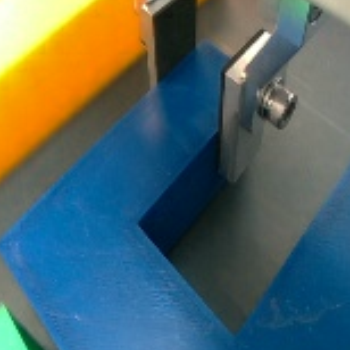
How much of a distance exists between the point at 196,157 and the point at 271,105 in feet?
0.095

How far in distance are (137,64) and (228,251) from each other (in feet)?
0.309

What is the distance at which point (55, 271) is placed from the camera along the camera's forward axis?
107mm

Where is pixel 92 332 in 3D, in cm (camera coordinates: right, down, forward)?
(-2.3, 3.3, 9.7)

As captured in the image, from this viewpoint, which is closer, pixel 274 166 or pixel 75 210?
pixel 75 210

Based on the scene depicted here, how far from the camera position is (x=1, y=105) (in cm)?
14.8

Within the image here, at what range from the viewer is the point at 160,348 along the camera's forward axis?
0.308 feet

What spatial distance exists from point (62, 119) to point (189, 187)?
3.05 inches

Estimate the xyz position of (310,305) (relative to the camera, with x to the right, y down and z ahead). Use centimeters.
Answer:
(3.8, 2.8, 9.7)

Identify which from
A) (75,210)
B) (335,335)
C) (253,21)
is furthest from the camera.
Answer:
(253,21)

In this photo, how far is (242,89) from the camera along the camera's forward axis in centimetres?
11.9

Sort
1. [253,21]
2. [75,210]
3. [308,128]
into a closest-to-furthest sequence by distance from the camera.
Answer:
[75,210] < [308,128] < [253,21]

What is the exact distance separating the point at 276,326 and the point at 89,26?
0.124m

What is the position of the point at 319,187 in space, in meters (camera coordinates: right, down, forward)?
(0.062, 0.004, 0.149)

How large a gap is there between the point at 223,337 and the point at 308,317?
0.94 inches

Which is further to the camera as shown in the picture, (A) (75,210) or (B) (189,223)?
(B) (189,223)

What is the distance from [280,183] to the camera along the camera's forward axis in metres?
0.152

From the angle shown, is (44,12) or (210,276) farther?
(44,12)

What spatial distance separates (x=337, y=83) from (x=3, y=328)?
0.165 m

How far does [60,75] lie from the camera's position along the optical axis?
0.162 meters

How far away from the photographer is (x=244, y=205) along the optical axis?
0.148 metres

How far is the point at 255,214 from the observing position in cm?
14.6

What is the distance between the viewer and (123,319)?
0.098 metres
